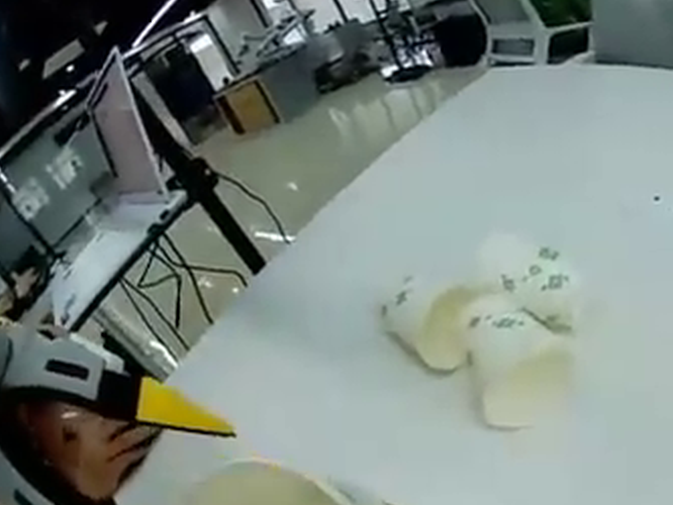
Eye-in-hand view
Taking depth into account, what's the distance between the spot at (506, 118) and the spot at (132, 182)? 25.9 in.
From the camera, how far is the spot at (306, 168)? 127.1 in.
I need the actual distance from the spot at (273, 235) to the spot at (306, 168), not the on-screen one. 35.2 in.
